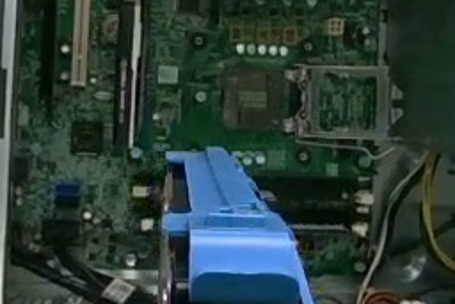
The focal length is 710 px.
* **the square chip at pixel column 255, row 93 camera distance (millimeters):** 478
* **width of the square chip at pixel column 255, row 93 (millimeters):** 45
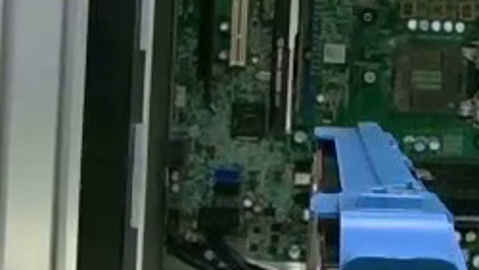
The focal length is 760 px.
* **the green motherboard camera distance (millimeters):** 477
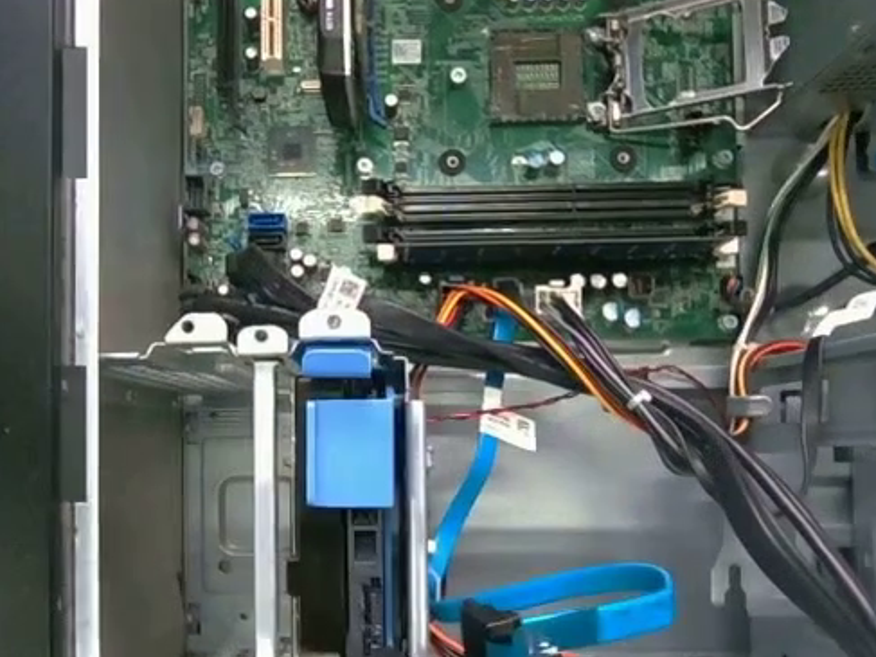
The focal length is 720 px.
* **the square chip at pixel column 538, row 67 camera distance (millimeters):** 314
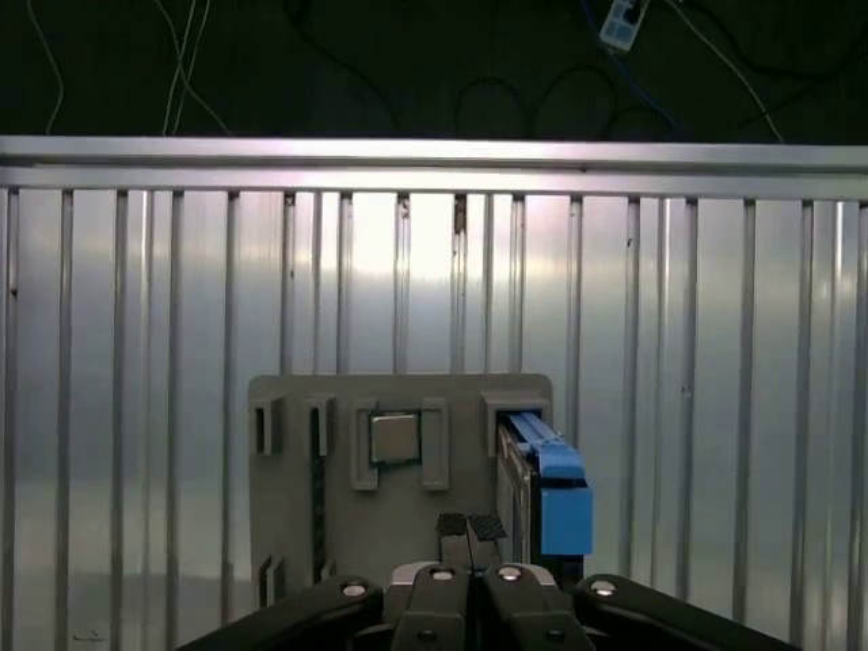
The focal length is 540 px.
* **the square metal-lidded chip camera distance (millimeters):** 357
